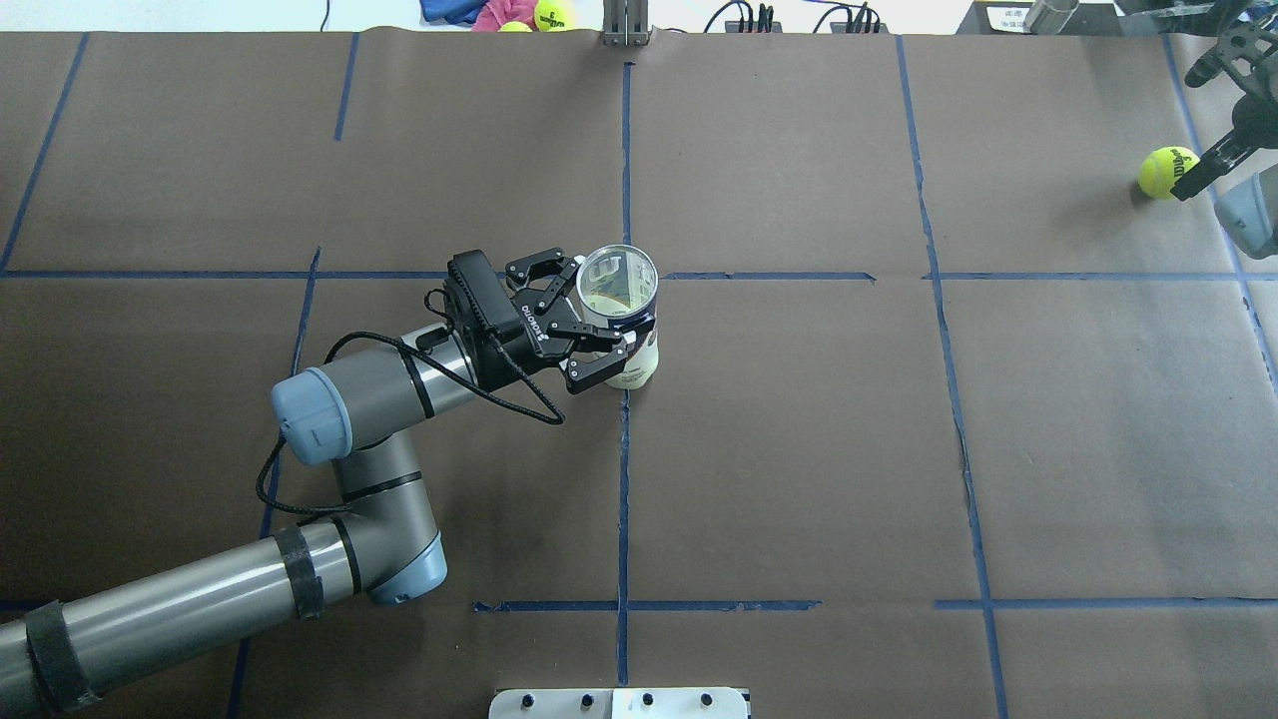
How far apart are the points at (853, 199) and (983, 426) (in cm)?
33.9
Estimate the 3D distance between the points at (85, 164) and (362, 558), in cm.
74.1
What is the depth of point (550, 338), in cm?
63.5
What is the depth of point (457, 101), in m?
0.988
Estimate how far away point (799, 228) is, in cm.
92.7
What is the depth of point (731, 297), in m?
0.891
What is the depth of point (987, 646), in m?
0.742
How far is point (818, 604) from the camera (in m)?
0.759
